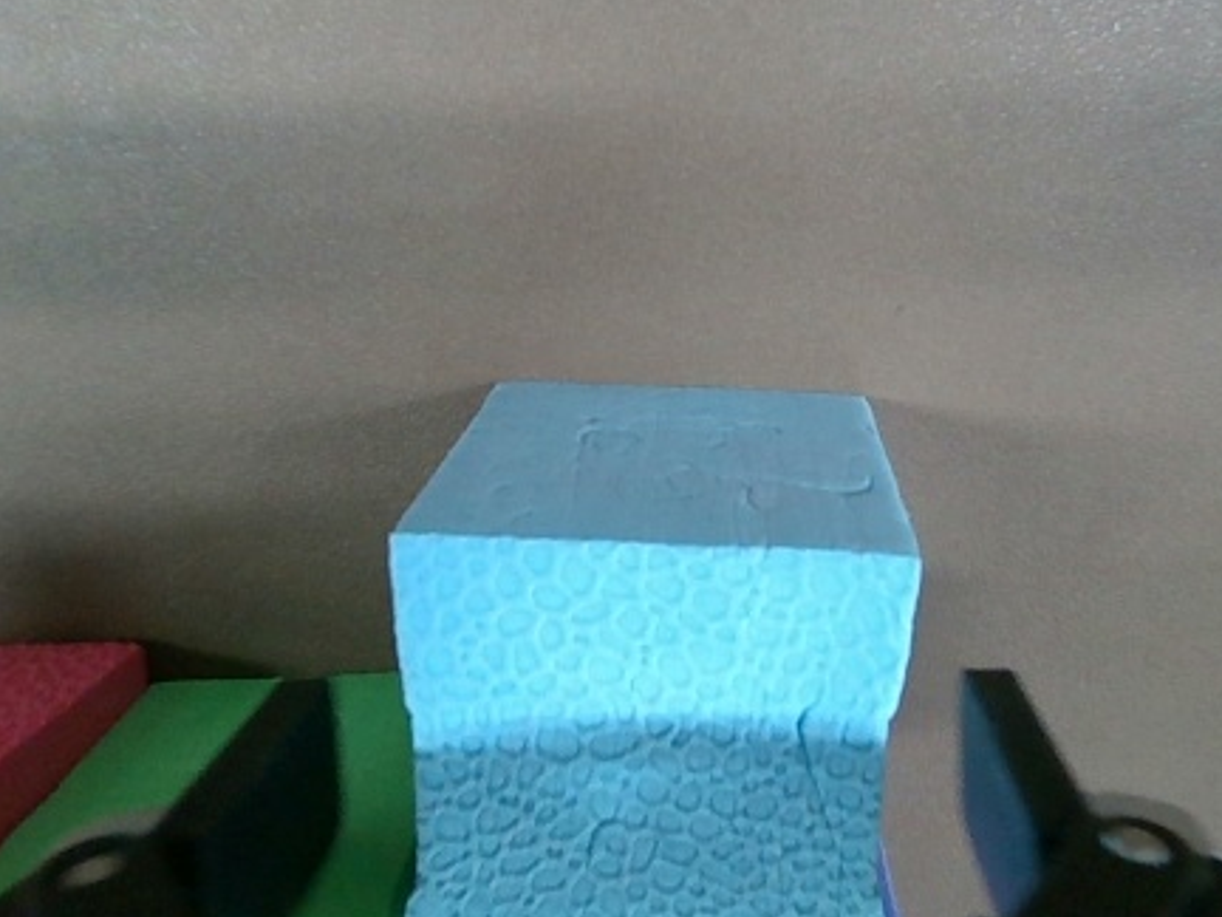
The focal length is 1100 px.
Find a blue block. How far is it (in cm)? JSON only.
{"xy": [654, 584], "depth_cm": 12.1}
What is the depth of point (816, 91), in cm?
16.8
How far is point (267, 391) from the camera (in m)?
0.178
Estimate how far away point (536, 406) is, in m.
0.166
